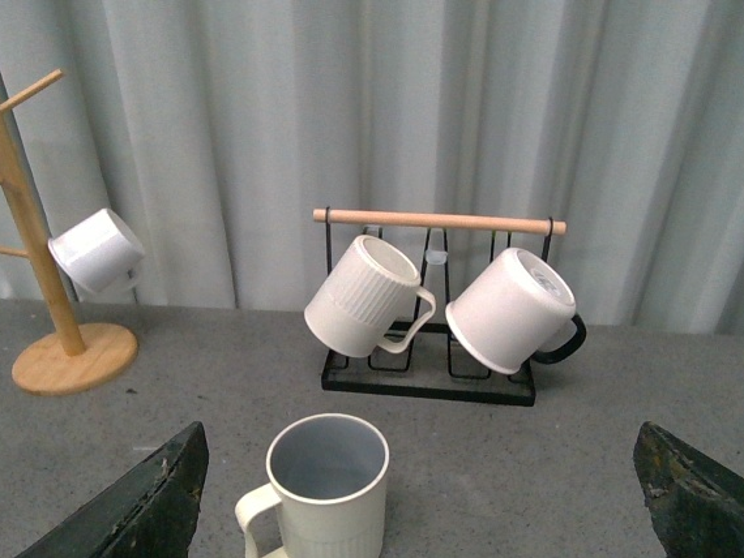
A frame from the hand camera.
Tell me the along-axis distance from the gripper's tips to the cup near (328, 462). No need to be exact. 22 cm
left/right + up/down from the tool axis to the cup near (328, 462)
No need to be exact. Left by 4 cm; down by 23 cm
